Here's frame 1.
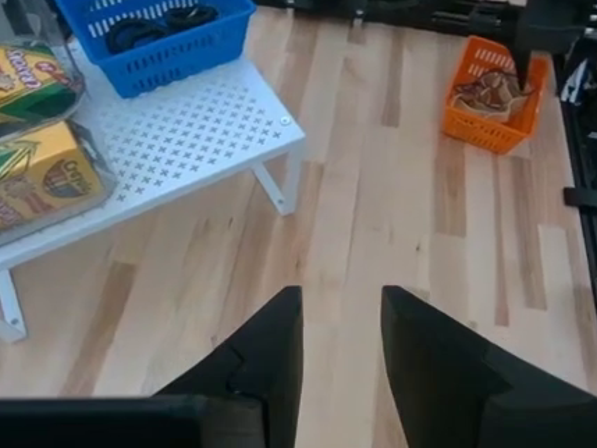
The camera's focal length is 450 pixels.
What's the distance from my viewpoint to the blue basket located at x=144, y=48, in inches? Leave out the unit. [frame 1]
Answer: 15.0
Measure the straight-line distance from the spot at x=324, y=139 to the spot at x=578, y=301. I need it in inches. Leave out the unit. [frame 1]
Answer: 13.9
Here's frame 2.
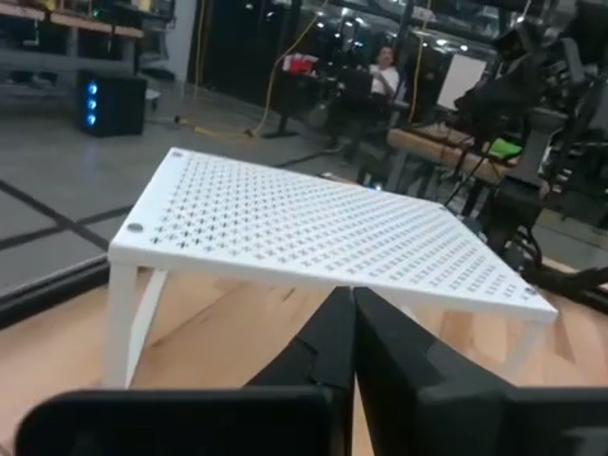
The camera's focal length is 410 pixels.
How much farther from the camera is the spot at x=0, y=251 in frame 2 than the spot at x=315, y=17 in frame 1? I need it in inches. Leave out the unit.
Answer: 45.8
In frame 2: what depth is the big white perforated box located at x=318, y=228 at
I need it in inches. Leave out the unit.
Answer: 13.3
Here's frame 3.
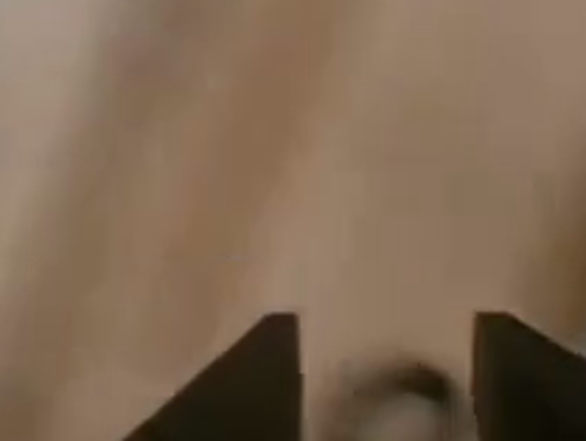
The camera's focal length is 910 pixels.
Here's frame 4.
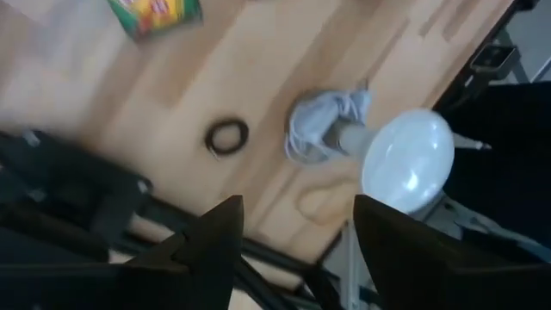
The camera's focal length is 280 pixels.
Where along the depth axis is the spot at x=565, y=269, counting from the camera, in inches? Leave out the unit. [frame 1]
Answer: 20.1
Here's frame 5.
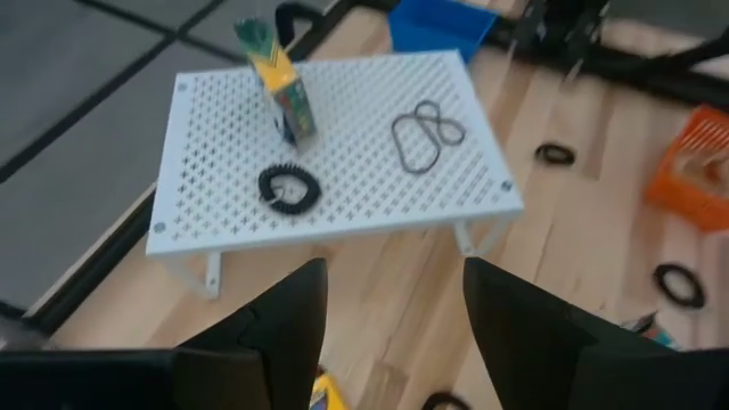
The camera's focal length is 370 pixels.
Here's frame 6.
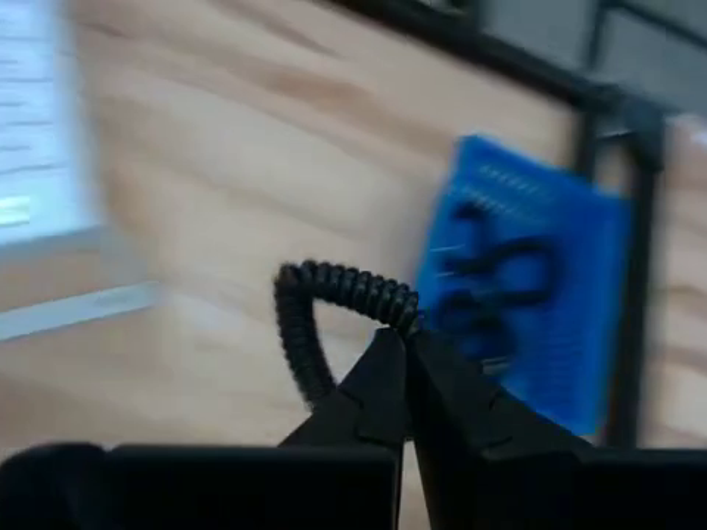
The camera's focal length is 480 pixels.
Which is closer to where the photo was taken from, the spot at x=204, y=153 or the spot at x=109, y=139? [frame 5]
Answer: spot at x=204, y=153
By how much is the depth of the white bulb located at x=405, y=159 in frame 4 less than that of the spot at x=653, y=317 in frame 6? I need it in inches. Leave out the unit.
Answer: 4.5
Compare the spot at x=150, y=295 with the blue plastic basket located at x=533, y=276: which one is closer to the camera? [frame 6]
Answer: spot at x=150, y=295
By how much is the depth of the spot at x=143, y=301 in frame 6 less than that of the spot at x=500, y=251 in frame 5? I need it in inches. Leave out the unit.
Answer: 6.6
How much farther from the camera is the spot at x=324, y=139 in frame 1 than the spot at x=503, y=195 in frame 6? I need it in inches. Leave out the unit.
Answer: 10.4
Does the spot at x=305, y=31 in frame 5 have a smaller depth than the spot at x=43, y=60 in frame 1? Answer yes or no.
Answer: no
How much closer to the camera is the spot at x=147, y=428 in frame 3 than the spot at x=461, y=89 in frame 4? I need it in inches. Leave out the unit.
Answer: 14.1
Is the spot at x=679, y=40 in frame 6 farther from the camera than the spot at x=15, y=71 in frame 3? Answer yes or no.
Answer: yes
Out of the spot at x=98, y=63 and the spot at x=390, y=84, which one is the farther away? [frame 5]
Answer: spot at x=98, y=63
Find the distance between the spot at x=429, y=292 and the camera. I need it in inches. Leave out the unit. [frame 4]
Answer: 2.5
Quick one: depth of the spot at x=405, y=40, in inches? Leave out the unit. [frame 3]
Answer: 11.8
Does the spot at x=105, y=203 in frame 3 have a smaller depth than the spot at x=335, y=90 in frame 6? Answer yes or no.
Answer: yes
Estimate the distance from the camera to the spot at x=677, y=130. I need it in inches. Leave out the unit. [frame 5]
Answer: 21.9
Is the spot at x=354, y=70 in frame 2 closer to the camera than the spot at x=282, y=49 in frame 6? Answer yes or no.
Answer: no
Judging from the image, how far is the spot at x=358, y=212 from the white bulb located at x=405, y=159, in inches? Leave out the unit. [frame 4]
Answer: 5.7
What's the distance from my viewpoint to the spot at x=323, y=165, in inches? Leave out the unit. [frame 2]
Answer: 170.9
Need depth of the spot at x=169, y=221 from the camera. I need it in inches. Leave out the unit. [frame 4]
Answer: 13.1
